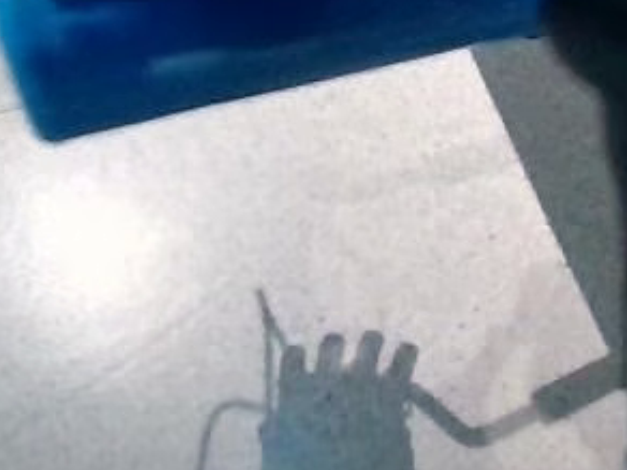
Q: need distance the spot at pixel (177, 432) to the spot at pixel (183, 299)
Give it in centimetres. No need to be exact. Don't use digits.
A: Eight centimetres.
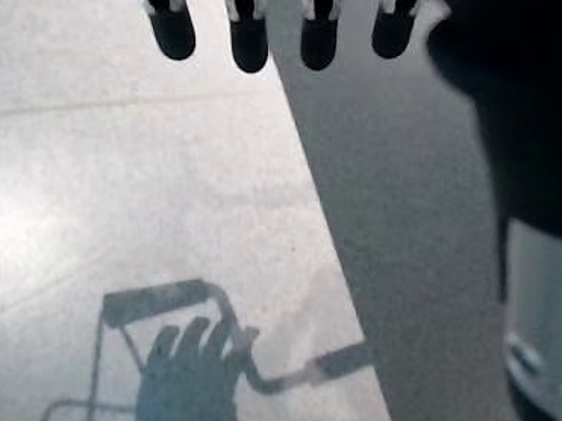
Q: need distance the spot at pixel (285, 153) to the spot at pixel (417, 205)
Give it in centimetres. No need to be exact. Don't use digits.
A: Seventeen centimetres.
